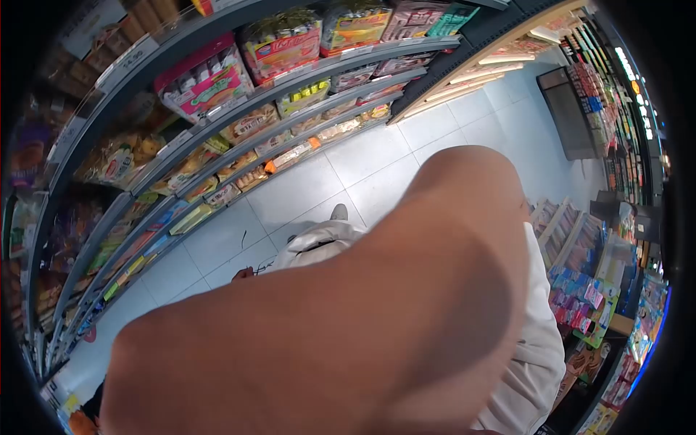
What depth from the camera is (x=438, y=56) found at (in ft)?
2.24

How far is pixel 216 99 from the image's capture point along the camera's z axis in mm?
366

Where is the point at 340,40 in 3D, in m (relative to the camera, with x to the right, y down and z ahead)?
(0.008, -0.453, 0.391)

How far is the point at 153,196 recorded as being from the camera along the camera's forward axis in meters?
0.63

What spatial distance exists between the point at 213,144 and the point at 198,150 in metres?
0.06

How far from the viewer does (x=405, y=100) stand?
1118 millimetres

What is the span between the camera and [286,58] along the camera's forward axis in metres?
0.38

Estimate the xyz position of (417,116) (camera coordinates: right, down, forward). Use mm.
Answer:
(642, -904, 1531)

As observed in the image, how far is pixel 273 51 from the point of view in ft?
1.06

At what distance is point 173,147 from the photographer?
1.334 ft

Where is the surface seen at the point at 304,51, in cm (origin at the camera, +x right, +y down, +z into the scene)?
(-7.0, -39.1, 37.2)

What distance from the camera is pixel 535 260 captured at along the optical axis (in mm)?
145

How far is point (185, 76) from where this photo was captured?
0.27m
